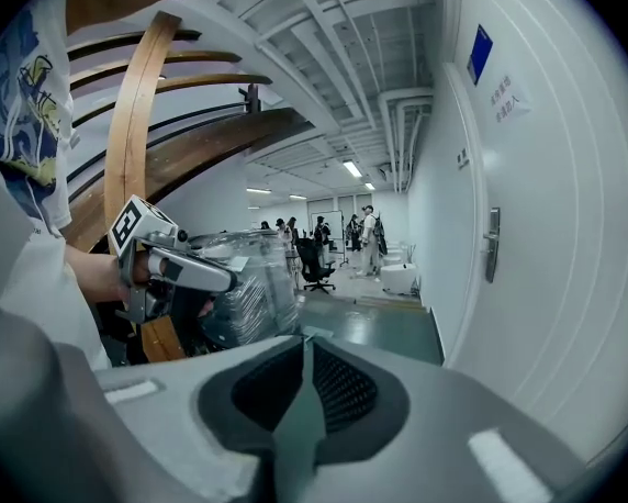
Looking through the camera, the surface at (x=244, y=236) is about 1022 millimetres away.
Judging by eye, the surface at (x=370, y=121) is 1656 millimetres from the camera.
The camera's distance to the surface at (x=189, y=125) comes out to 780 millimetres.
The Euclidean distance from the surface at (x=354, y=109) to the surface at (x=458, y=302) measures 2042 millimetres.
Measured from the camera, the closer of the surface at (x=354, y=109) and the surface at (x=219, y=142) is the surface at (x=219, y=142).
